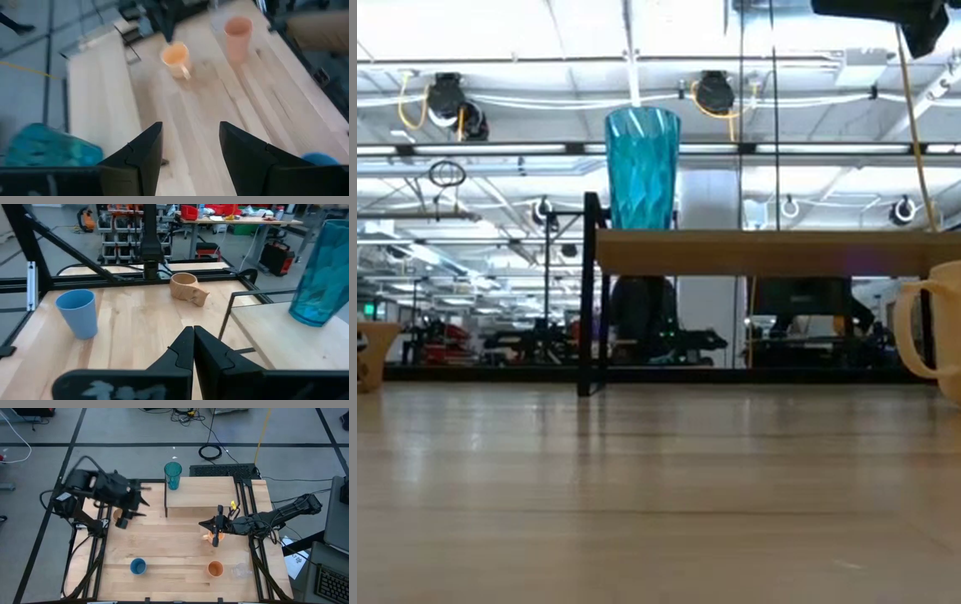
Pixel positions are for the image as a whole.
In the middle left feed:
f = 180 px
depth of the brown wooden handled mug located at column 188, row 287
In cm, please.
55.7
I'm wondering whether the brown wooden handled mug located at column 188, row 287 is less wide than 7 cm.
no
